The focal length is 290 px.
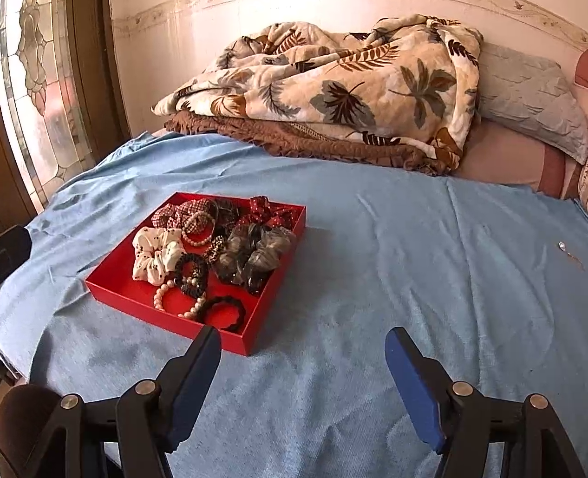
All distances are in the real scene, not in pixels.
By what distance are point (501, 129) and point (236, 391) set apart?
0.75 metres

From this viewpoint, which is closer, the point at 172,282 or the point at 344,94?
the point at 172,282

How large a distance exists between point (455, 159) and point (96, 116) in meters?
1.35

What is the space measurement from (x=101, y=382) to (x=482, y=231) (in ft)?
1.94

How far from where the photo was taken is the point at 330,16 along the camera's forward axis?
2.355 feet

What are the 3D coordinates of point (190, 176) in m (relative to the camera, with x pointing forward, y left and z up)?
(0.585, 0.226, 0.138)

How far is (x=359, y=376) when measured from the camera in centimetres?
23.9

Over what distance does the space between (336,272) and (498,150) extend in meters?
0.55

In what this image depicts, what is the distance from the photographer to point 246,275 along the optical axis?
30.0 centimetres

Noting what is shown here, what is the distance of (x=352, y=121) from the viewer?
575 mm

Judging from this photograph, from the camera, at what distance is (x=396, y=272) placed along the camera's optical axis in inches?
14.00

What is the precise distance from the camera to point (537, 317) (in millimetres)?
263

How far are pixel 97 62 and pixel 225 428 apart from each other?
1.39 metres

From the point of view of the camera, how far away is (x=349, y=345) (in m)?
0.27

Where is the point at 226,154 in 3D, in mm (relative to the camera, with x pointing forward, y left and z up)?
(657, 163, 204)

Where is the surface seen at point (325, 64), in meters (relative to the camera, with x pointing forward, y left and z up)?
(0.603, -0.073, 0.429)

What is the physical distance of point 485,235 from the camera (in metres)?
0.41

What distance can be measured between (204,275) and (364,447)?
0.24 meters

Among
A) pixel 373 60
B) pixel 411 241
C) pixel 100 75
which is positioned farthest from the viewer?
pixel 100 75

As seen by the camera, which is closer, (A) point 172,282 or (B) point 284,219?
(A) point 172,282

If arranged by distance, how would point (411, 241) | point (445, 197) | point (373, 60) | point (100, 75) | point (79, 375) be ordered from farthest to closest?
1. point (100, 75)
2. point (373, 60)
3. point (445, 197)
4. point (411, 241)
5. point (79, 375)

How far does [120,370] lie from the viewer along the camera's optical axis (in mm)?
236

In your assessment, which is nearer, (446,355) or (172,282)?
(446,355)
